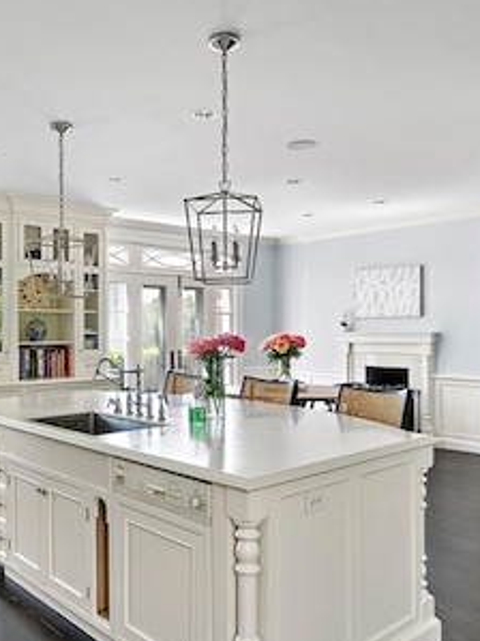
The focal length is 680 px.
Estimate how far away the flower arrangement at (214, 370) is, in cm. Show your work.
Opposite edges: (218, 334), (218, 408)
True span ≈ 34.3 cm
Span in the image = 408 - 334 = 74 px
Distance = focal length × true span / span in the image = 680 × 34.3 / 74 = 315.2 cm
